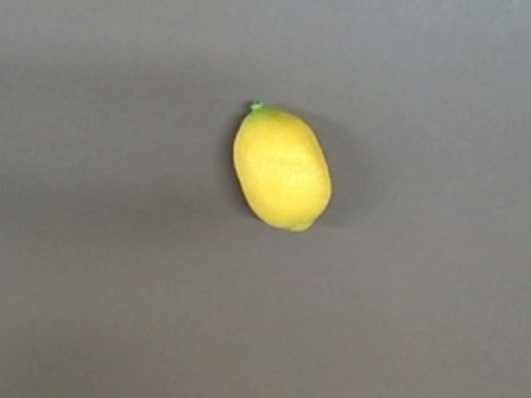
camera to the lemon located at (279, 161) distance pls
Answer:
approximately 51.9 cm
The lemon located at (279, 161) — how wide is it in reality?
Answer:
approximately 6.0 cm
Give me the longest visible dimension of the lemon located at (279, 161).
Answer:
approximately 9.0 cm
